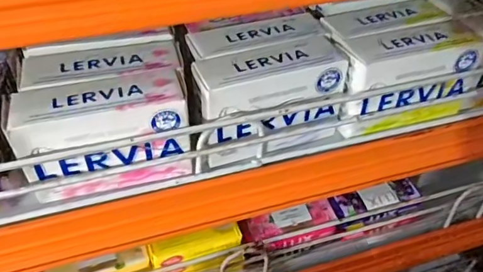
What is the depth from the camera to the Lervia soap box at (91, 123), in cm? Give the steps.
Opposite edges: (10, 147), (187, 114)
Real size parallel to the image plane ≈ 10.7 cm
Size in the image = √((187 - 10)² + (147 - 114)²) = 180 px
Focal length ≈ 450 px
Distance from the camera = focal length × real size / size in the image = 450 × 10.7 / 180 = 26.8 cm
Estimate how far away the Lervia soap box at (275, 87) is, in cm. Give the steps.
Opposite edges: (199, 101), (348, 68)
Real size parallel to the image plane ≈ 10.1 cm
Size in the image = √((348 - 199)² + (101 - 68)²) = 153 px
Distance from the camera = focal length × real size / size in the image = 450 × 10.1 / 153 = 29.7 cm
